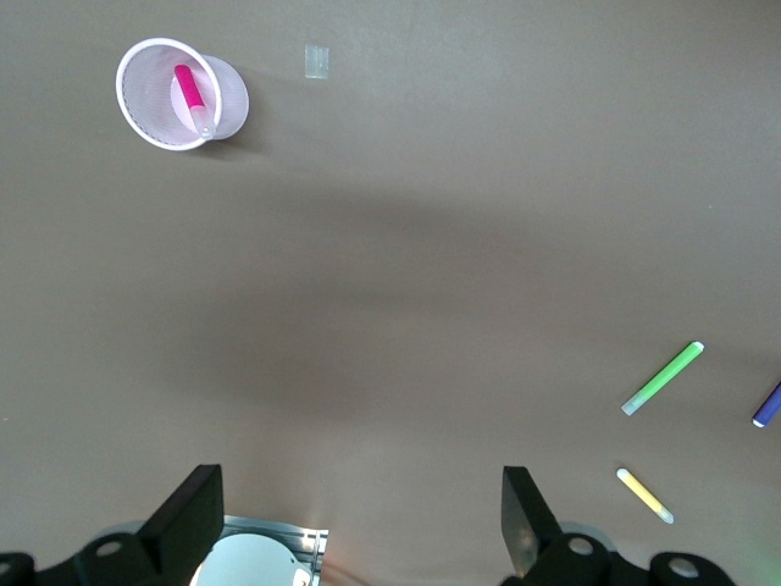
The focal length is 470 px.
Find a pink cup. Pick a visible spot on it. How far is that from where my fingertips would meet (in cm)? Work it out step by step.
Where the fingertips would meet: at (364, 477), depth: about 16.4 cm
Pink cup: at (233, 103), depth: about 46.0 cm
Forward = object depth - fingertip depth = 46.0 - 16.4 = 29.6 cm
Right of the fingertips: about -14.7 cm
Down from the fingertips: about -25.3 cm
Distance = sqrt(forward^2 + right^2 + down^2) = sqrt(29.6^2 + (-14.7)^2 + (-25.3)^2) = 41.6 cm
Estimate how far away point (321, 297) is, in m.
0.588
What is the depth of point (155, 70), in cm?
44.8
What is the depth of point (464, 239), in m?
0.559
